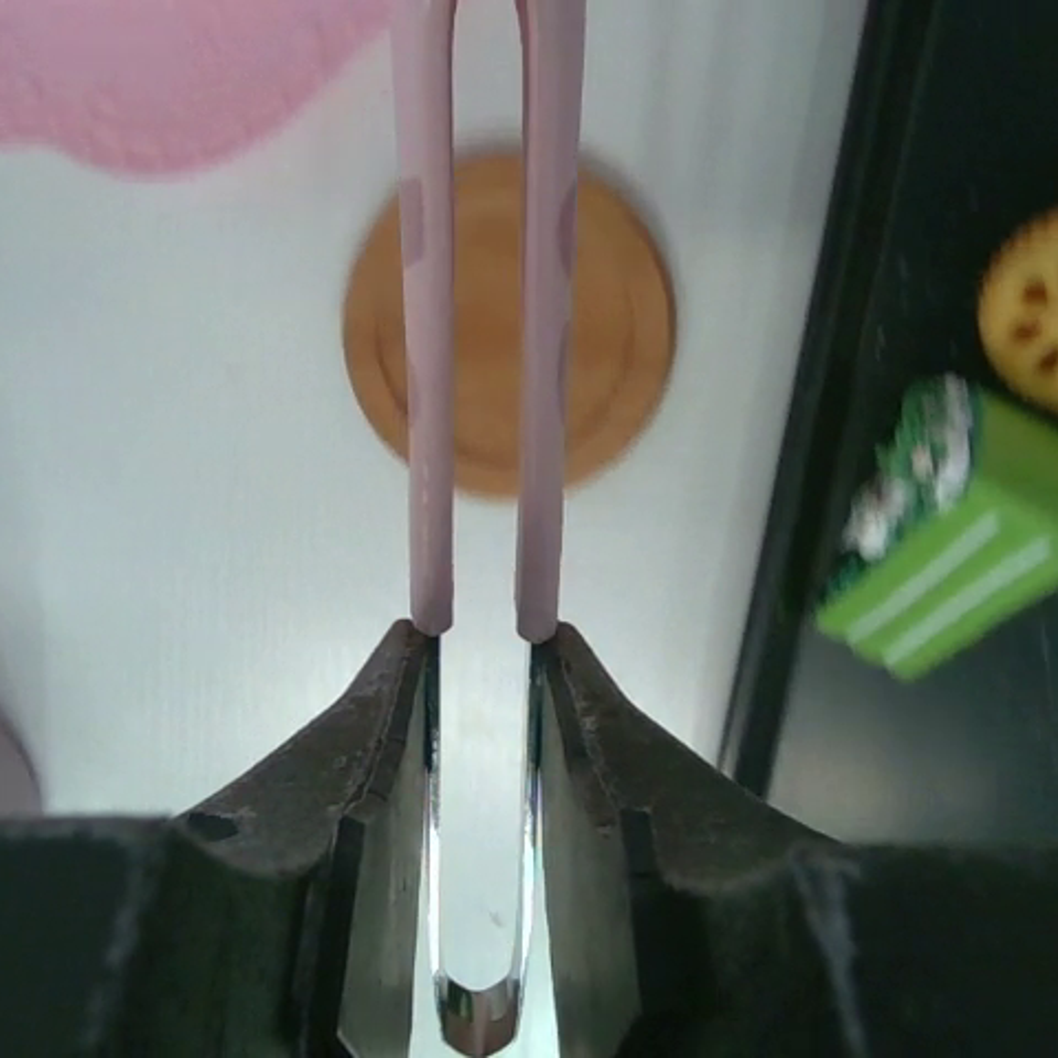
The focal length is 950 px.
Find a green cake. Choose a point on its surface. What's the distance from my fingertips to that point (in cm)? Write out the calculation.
Where the fingertips would meet: pixel (487, 637), depth ≈ 14.9 cm
Green cake: pixel (966, 532), depth ≈ 20.3 cm
Forward = object depth - fingertip depth = 20.3 - 14.9 = 5.4 cm
Right of the fingertips ≈ 10.2 cm
Down from the fingertips ≈ -1.6 cm
Straight-line distance = √(forward² + right² + down²) = √(5.4² + 10.2² + (-1.6)²) = 11.7 cm
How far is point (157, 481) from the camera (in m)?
0.292
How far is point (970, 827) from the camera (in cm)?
25.6
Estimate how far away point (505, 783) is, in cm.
28.7
